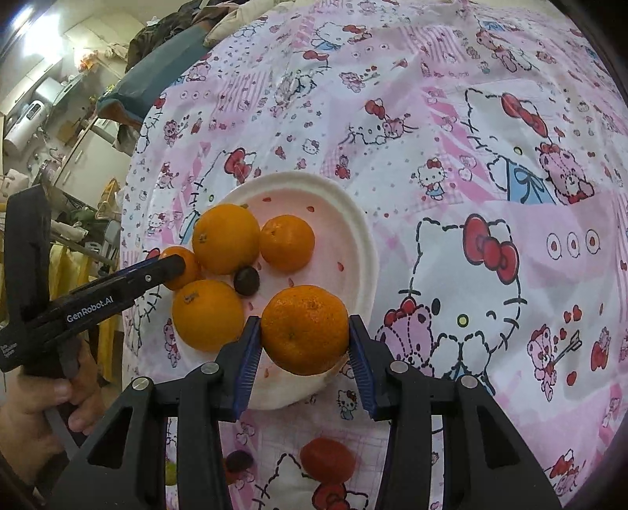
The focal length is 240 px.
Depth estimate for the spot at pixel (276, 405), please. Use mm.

Its depth is about 136 millimetres.

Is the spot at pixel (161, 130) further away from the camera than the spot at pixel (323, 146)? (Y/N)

Y

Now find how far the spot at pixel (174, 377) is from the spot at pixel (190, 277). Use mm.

It comes to 113 millimetres.

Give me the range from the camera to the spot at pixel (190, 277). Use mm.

Depth: 196 millimetres.

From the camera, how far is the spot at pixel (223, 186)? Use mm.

Roughly 260 millimetres from the viewpoint.

